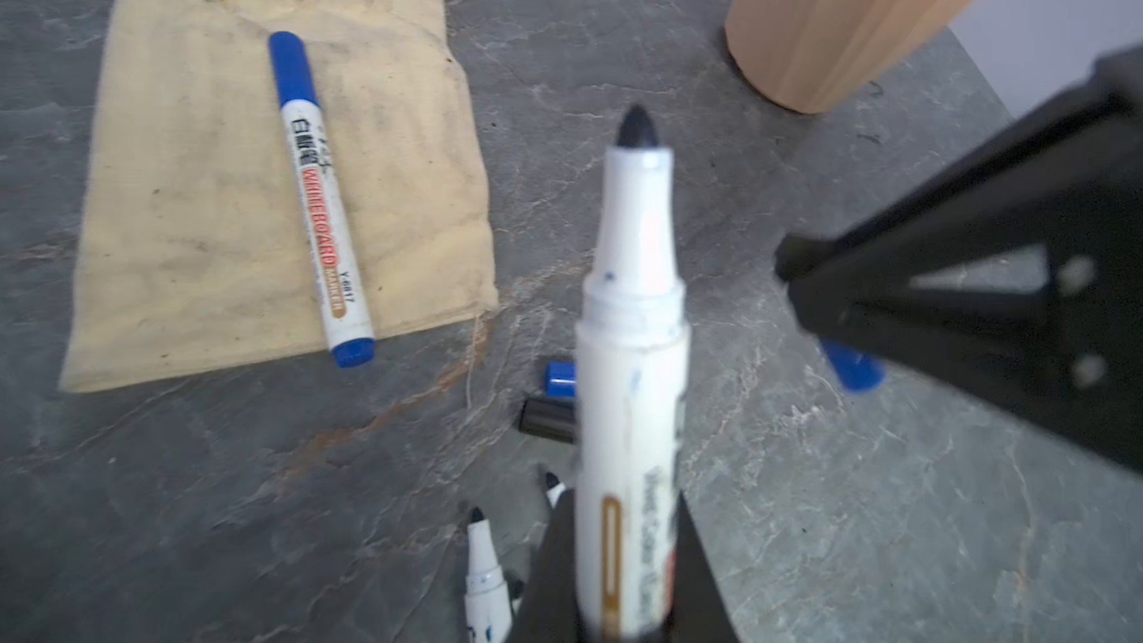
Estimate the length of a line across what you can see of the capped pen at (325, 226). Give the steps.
True size ≈ 13.9 cm
Edges: (282, 31), (356, 366)
Apparent size = sqrt((356 - 282)^2 + (366 - 31)^2) = 343 px
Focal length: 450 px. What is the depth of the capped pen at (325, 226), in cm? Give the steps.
Depth = focal length * true size / apparent size = 450 * 13.9 / 343 = 18.2 cm
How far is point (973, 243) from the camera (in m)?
0.093
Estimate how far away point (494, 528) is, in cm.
16.2
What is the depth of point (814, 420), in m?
0.231
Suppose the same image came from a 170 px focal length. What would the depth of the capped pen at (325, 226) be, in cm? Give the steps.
Depth = focal length * true size / apparent size = 170 * 13.9 / 343 = 6.9 cm
